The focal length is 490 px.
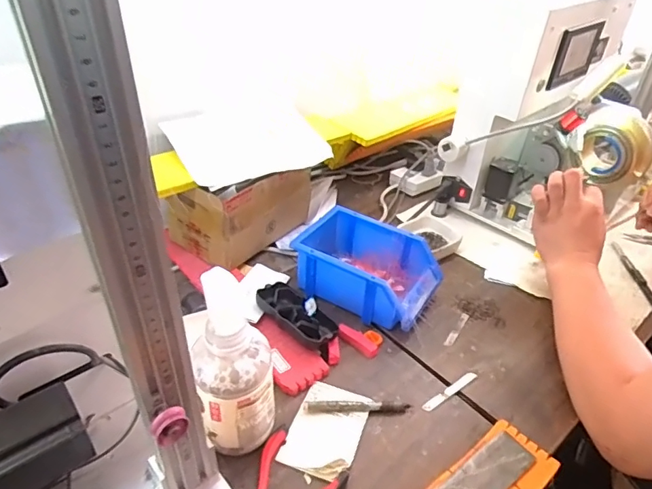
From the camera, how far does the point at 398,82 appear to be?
1.05 meters

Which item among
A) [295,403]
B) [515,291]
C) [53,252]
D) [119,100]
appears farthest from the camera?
[515,291]

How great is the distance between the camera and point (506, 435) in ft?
1.66

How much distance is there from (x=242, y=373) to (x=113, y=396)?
165mm

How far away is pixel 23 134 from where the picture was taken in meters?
0.28

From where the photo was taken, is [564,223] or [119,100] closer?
[119,100]

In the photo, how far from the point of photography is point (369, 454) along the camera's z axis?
494 mm

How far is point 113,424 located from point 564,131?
73.7 cm

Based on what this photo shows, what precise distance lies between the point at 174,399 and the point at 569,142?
67.2 centimetres

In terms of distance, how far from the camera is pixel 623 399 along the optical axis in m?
0.47

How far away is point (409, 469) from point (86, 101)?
434 mm

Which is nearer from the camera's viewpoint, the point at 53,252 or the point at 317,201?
the point at 53,252

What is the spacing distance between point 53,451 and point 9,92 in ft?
1.25

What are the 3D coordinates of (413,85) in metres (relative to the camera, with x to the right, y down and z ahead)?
(0.191, -0.349, 1.071)

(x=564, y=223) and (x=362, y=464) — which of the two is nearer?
(x=362, y=464)

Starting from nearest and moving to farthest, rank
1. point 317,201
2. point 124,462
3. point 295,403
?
point 124,462 → point 295,403 → point 317,201

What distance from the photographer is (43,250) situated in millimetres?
319

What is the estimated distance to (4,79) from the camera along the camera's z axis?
0.50m

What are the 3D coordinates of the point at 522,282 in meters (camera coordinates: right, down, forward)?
(0.287, 0.056, 0.715)

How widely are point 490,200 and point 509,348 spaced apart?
0.29m

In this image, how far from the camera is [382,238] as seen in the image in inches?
27.15

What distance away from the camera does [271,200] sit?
27.74 inches

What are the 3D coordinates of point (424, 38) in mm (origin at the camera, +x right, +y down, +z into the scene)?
(213, -446, 1060)
